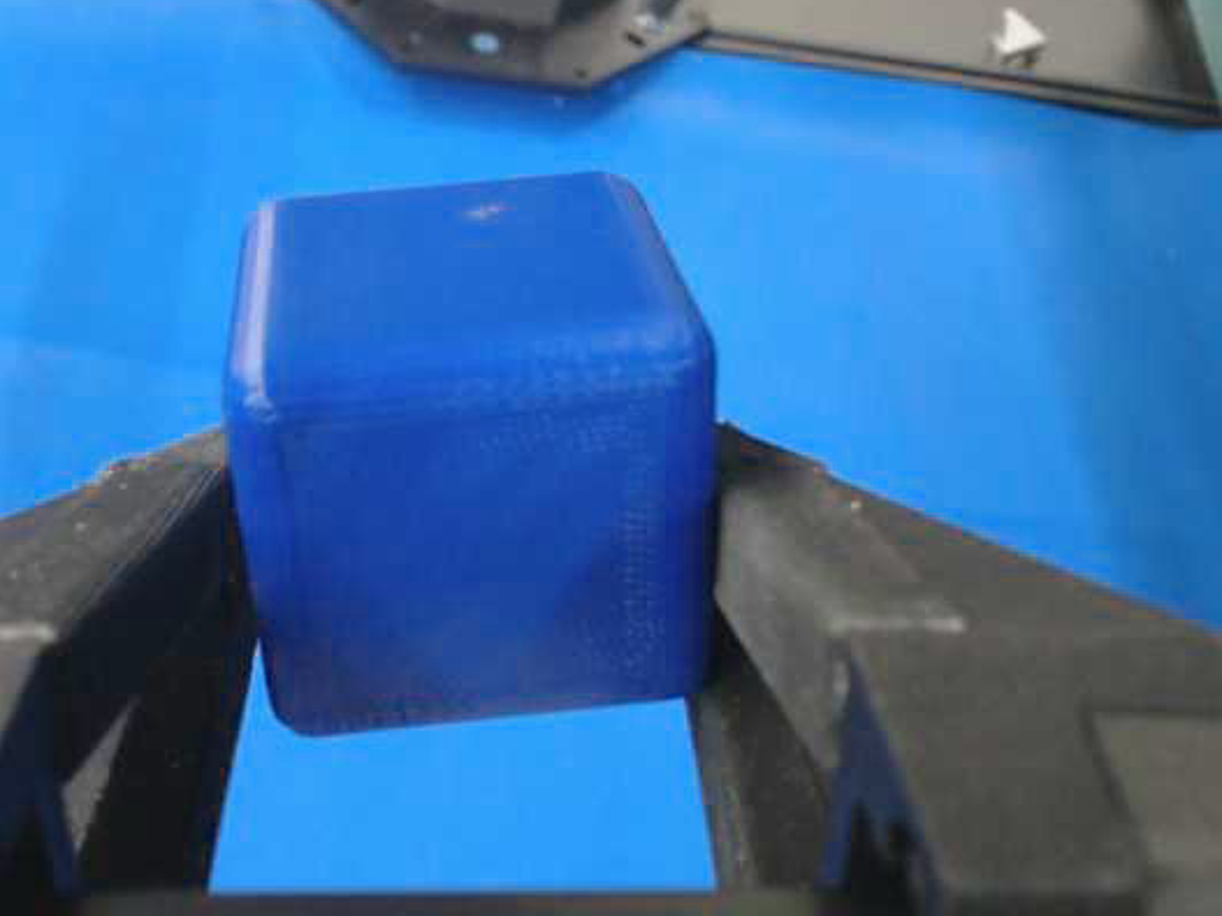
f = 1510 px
Edge to edge, how wide is the block at pixel 469,474 in centimeters? Answer in a sentence.
=> From the image, the width of the block at pixel 469,474 is estimated at 3.9 centimeters.
Tell me the distance from the camera to the block at pixel 469,474. Measure in centimeters. Answer in a sentence.
=> The z-distance from the camera to the block at pixel 469,474 is 12.1 centimeters.
